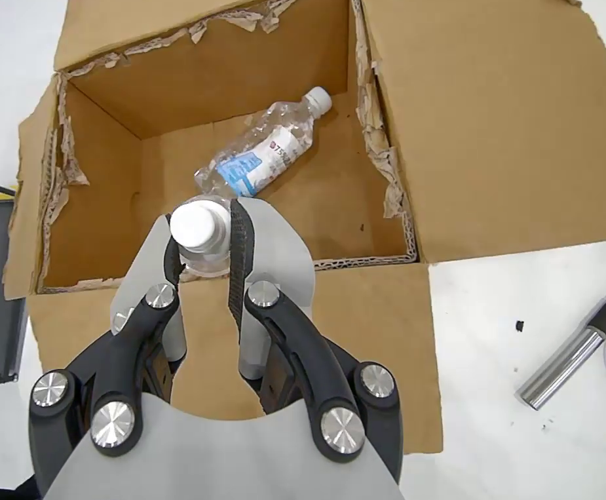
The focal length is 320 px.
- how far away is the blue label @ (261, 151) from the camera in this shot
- It's roughly 0.344 metres from the lens.
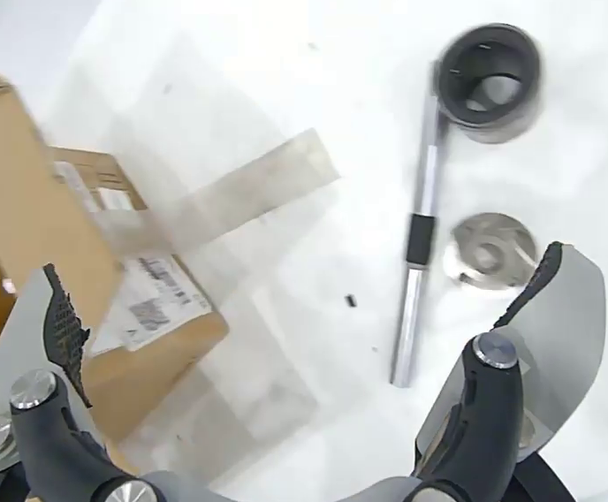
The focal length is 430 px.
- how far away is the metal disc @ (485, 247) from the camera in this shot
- It's roughly 0.264 metres from the lens.
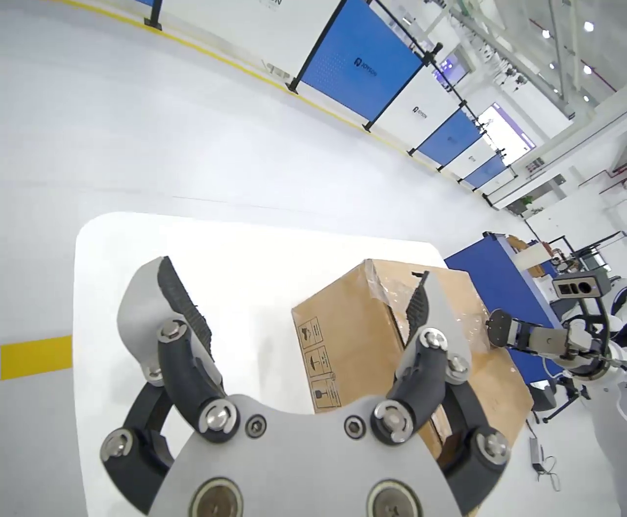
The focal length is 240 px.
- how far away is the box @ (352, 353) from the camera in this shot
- It's roughly 0.258 metres from the lens.
